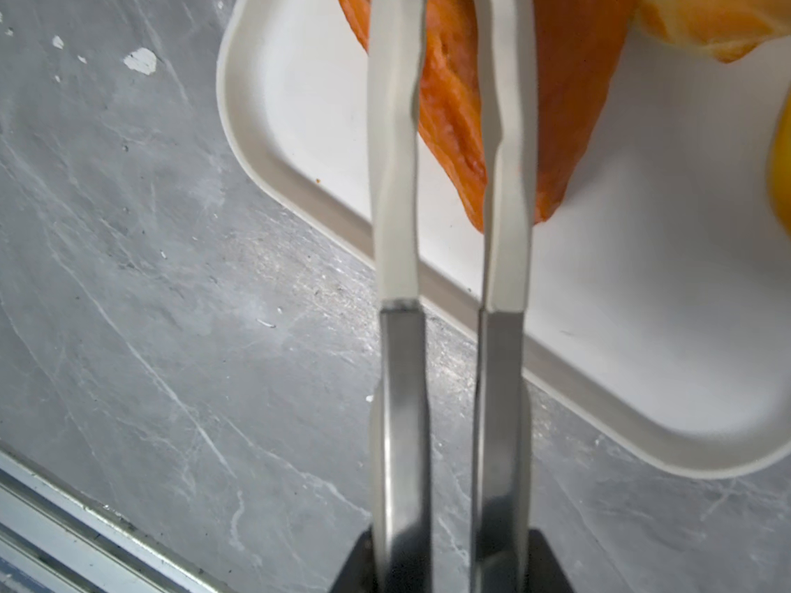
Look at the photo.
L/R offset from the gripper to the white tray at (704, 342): right by 0.087 metres
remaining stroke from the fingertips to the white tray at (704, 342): 0.071 metres
